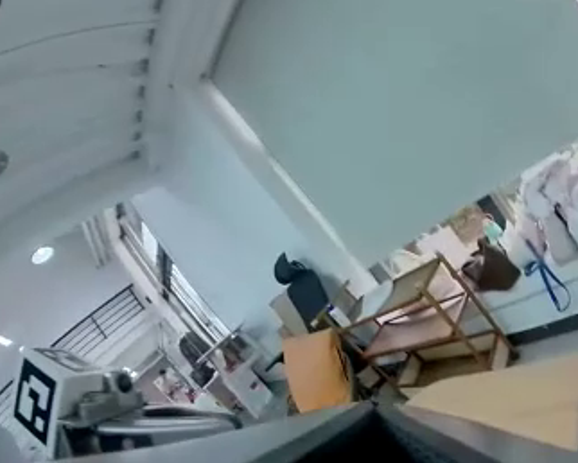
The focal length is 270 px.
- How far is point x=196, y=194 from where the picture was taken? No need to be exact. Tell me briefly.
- Roughly 2.5 m.
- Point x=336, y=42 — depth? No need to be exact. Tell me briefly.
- Roughly 1.3 m from the viewpoint.
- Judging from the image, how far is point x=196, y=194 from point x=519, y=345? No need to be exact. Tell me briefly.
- About 2.6 m, straight-line.
